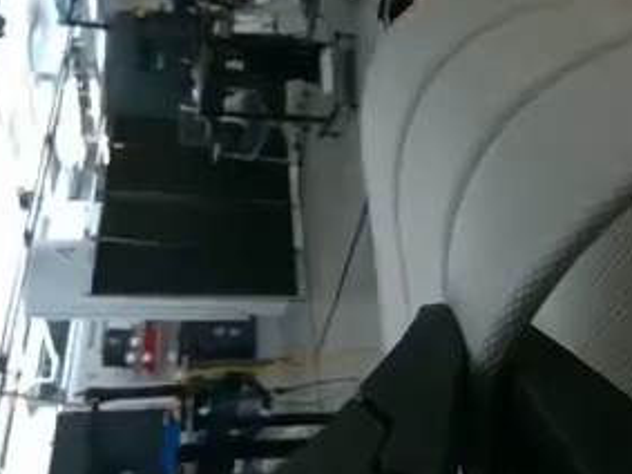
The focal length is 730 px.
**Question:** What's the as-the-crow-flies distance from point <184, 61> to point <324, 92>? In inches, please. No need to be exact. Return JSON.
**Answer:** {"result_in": 35}

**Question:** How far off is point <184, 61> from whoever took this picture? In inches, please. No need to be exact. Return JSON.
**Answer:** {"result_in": 174}

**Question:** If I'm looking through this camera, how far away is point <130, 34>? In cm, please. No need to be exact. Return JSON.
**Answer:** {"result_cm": 434}

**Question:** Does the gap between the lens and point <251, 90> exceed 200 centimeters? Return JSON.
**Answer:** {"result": true}

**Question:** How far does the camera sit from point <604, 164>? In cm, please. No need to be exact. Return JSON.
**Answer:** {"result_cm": 8}

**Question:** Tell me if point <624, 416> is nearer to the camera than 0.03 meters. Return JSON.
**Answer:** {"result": false}

